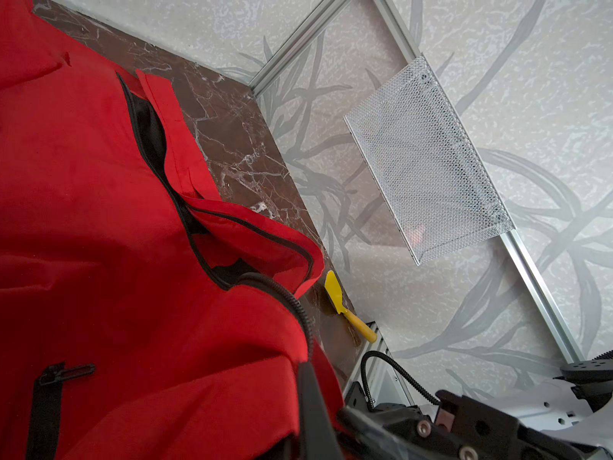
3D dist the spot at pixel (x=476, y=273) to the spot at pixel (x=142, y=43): 0.811 metres
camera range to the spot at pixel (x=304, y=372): 0.085 metres
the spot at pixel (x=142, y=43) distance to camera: 0.445 metres
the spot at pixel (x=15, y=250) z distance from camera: 0.180 metres
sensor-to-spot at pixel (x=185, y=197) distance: 0.329 metres
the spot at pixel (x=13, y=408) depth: 0.162 metres
